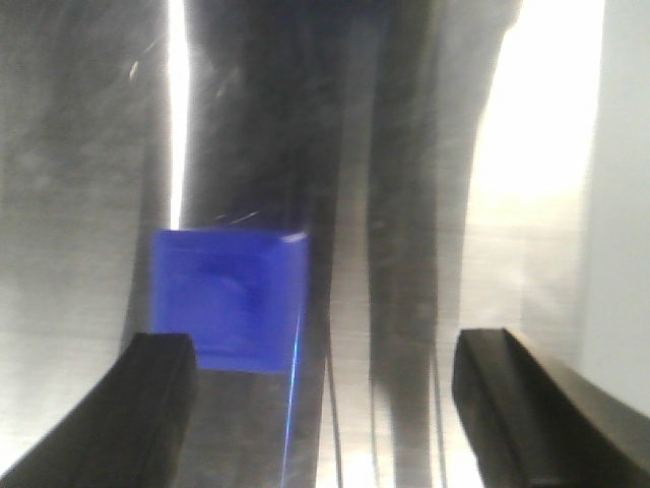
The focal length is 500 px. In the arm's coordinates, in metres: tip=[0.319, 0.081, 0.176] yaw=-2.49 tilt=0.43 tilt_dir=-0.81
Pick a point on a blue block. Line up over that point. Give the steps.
Blue block: at (229, 287)
Where the gripper would land: (331, 305)
Gap right in the picture ~ -0.038 m
Gap up in the picture ~ 0.011 m
Picture right, in the arm's axes = (cos(yaw), sin(yaw)) = (cos(-2.49), sin(-2.49)) = (-0.795, -0.606)
Picture up, in the arm's axes = (-sin(yaw), cos(yaw)) = (0.606, -0.795)
Move = gap right * picture right + gap up * picture up = -0.038 * (-0.795, -0.606) + 0.011 * (0.606, -0.795) = (0.037, 0.014) m
Goal = tip + move = (0.319, 0.081) + (0.037, 0.014) = (0.356, 0.095) m
Distance to move = sqrt(0.037**2 + 0.014**2) = 0.040 m
Lined up already (within 0.02 m)? 0.040 >= 0.02, so no
